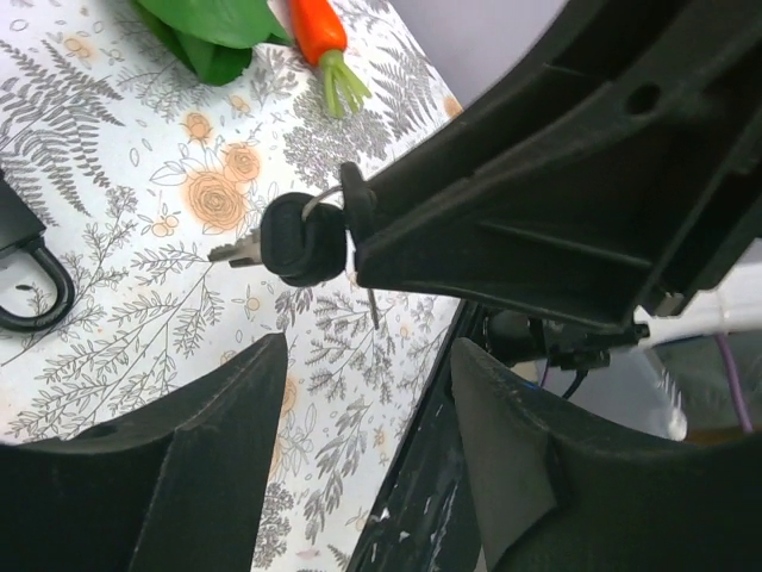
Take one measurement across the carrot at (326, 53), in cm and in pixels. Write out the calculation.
Physical span ≈ 3.7 cm
Edges: (307, 62), (346, 46)
Span in pixels = √((346 - 307)² + (62 - 46)²) = 42 px
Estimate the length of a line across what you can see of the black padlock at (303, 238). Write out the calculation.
Physical span ≈ 2.9 cm
Edges: (301, 194), (306, 286)
Span in pixels = √((306 - 301)² + (286 - 194)²) = 92 px
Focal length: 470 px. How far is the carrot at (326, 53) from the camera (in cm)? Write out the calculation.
Distance from the camera = focal length · physical span / span in pixels = 470 · 3.7 / 42 = 41.4 cm
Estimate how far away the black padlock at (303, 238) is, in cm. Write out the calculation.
Distance from the camera = focal length · physical span / span in pixels = 470 · 2.9 / 92 = 14.8 cm
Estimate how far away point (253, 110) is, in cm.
36.9
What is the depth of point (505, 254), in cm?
13.2
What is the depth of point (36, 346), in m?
0.24
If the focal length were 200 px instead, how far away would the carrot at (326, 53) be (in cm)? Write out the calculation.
Distance from the camera = focal length · physical span / span in pixels = 200 · 3.7 / 42 = 17.6 cm
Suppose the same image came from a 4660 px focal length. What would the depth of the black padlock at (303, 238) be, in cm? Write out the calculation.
Distance from the camera = focal length · physical span / span in pixels = 4660 · 2.9 / 92 = 146.9 cm
